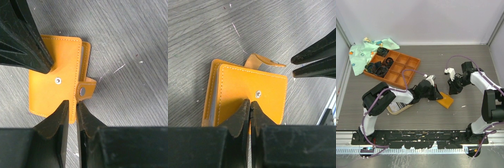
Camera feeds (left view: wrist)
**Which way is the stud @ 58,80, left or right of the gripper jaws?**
Left

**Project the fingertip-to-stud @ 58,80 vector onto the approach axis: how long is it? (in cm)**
About 3.8 cm

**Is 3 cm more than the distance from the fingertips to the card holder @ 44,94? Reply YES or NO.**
NO

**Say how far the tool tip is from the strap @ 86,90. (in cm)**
About 3.5 cm

